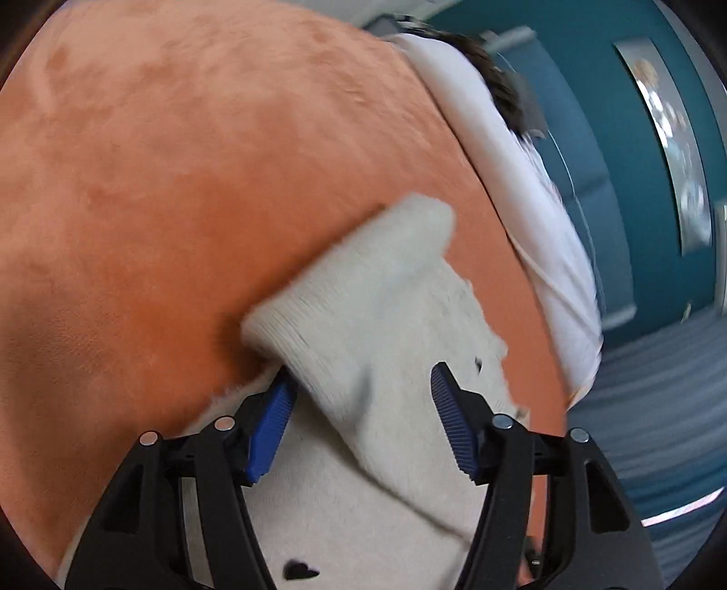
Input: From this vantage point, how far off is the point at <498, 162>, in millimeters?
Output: about 582 mm
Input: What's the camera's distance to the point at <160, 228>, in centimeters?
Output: about 10.2 cm
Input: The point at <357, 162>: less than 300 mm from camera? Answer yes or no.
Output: yes
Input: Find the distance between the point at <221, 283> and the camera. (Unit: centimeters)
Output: about 12.1 cm
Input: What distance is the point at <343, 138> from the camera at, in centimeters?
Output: about 22.6 cm
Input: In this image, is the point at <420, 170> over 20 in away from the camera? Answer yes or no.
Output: no
